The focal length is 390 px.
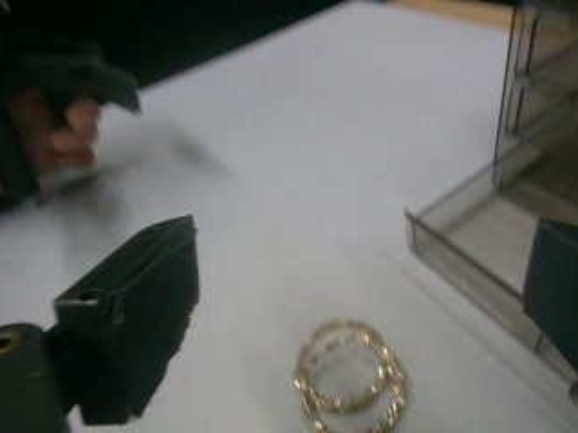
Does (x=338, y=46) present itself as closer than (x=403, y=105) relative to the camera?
No

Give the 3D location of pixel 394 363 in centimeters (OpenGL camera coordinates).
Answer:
(4.7, -6.6, -17.1)

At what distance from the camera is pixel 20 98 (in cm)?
28.8

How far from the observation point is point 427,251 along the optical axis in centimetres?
19.4

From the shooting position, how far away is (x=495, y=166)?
20.6 centimetres

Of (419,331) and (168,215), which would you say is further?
(168,215)

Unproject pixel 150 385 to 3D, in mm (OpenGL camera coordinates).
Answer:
(-25, -30, -73)

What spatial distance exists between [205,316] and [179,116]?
25.7 cm

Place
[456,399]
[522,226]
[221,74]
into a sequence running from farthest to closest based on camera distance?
1. [221,74]
2. [522,226]
3. [456,399]

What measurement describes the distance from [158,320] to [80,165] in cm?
29.9

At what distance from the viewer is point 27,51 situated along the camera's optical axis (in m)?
0.27

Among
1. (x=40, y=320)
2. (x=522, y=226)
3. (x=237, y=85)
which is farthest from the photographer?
(x=237, y=85)

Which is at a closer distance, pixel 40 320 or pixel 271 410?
pixel 271 410

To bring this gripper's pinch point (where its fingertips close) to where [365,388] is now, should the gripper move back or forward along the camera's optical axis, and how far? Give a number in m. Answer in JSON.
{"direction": "forward", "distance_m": 0.056}

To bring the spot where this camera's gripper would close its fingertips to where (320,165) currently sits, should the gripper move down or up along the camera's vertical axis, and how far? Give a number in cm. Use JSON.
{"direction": "up", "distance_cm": 4.5}

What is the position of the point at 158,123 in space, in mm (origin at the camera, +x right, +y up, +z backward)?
(-132, 95, -411)

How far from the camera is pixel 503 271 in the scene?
0.19 metres

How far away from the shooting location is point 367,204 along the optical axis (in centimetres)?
24.9

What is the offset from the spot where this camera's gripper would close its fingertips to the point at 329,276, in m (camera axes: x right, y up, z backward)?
(0.005, -0.027, -0.104)

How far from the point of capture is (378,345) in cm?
17.9

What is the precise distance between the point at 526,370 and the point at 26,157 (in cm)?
34.4

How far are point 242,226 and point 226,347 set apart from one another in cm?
8.7

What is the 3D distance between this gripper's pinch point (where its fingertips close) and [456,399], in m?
0.10

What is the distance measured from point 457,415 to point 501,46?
35.0cm

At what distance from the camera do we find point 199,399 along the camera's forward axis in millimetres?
184

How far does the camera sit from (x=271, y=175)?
29.7cm
